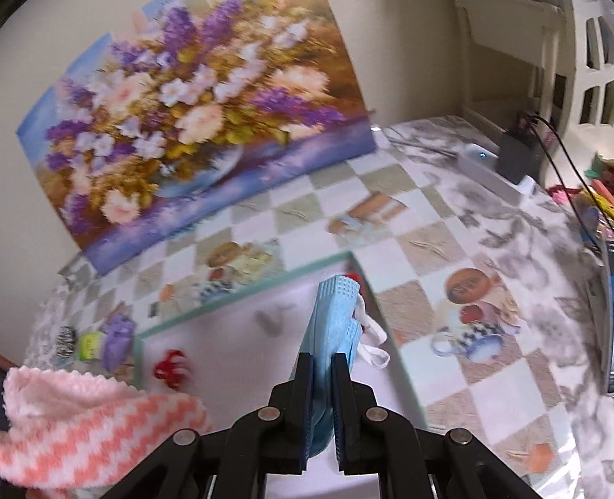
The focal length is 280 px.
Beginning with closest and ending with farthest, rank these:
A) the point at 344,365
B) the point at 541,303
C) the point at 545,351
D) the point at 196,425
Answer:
the point at 344,365 < the point at 196,425 < the point at 545,351 < the point at 541,303

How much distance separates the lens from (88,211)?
0.40m

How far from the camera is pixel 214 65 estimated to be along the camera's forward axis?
1.054 ft

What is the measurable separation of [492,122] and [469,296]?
0.39 metres

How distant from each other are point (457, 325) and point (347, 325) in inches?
6.47

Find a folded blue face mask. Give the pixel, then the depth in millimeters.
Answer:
[331, 322], 125 millimeters

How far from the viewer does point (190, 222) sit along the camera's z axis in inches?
17.57

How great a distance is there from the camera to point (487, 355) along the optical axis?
0.656ft

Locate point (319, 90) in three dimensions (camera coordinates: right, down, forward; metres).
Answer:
(0.017, -0.241, 0.364)

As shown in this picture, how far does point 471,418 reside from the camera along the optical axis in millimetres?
171

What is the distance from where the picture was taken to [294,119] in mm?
384

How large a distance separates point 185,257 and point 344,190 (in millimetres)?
261

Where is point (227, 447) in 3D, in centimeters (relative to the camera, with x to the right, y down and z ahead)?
(-2.2, 5.0, 5.5)

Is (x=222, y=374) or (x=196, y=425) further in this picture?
(x=222, y=374)

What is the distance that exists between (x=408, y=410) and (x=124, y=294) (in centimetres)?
46.8

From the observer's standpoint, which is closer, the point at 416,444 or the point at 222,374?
the point at 416,444

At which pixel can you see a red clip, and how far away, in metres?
(171, 369), 0.256 metres

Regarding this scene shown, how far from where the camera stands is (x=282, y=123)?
38.6cm

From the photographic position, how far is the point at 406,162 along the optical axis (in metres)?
0.38
